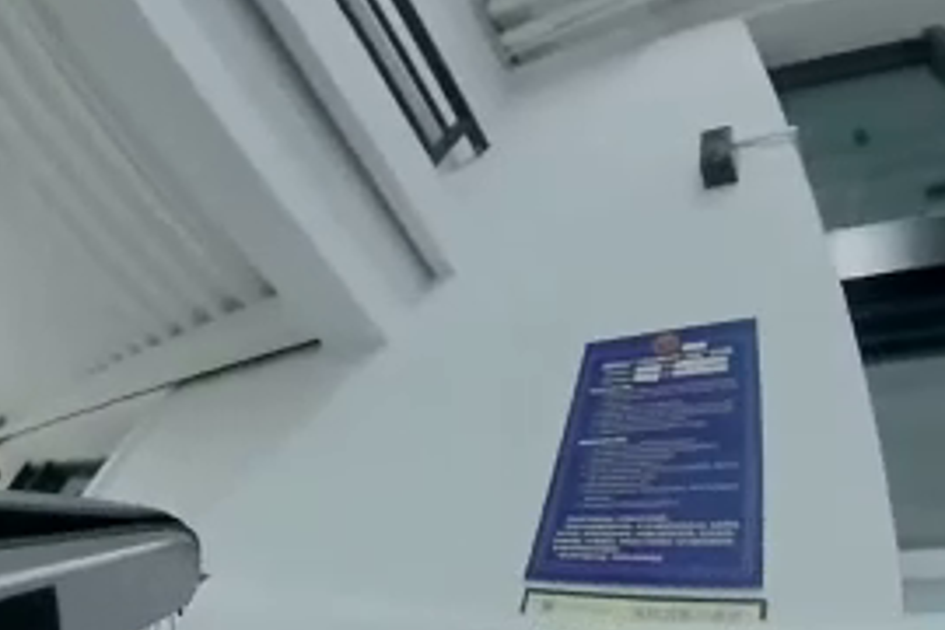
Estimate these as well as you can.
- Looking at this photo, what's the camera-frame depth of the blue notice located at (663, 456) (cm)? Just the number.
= 71.1
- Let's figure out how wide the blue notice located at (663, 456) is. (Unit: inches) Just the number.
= 11.6
